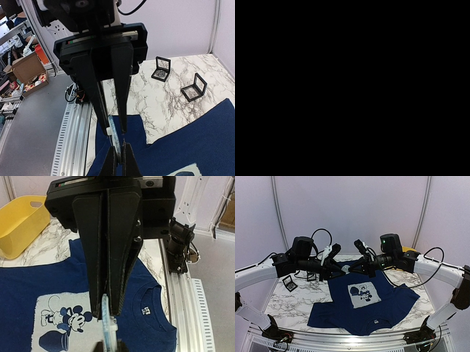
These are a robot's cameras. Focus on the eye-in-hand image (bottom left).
- distance camera to the metal rail at [182, 304] (inches): 16.8
- the metal rail at [182, 304] side-to-side offset (inches; count right as positive): +8.4
